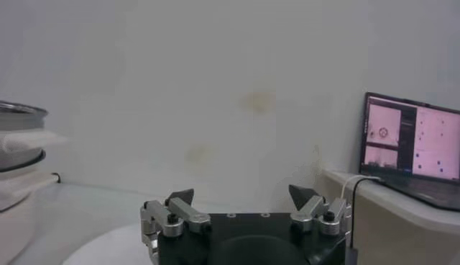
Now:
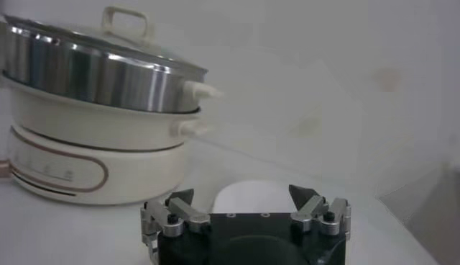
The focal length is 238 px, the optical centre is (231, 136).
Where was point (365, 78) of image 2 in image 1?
[240, 102]
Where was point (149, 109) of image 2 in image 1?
out of view
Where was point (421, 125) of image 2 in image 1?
[292, 139]
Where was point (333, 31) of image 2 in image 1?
[204, 61]
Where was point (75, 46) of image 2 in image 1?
out of view
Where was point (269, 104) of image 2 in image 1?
[154, 136]
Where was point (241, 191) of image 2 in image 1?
[108, 244]
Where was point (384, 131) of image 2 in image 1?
[264, 148]
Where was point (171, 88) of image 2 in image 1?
out of view
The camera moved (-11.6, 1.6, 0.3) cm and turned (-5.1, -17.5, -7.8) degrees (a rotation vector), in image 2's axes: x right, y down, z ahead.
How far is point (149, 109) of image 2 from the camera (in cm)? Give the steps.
Same point in image 1: out of view, so can't triangulate
Estimated depth ≈ 31.7 cm
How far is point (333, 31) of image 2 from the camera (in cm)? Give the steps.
Same point in image 1: (204, 61)
Lens distortion: small
With the camera's turn undone = (204, 61) rotated by (5.1, 17.5, 7.8) degrees = (290, 37)
Parallax in x = 290 - 333 = -43 px
Pixels from centre = 290 - 231 = 59 px
Depth = (focal length × move right - pixels from centre × move ahead) / parallax = (238 × (-11.6) - 59 × 0.3) / (-43) = (-2760.8 - 17.7) / (-43) = -2778.5 / (-43) = 64.6 cm
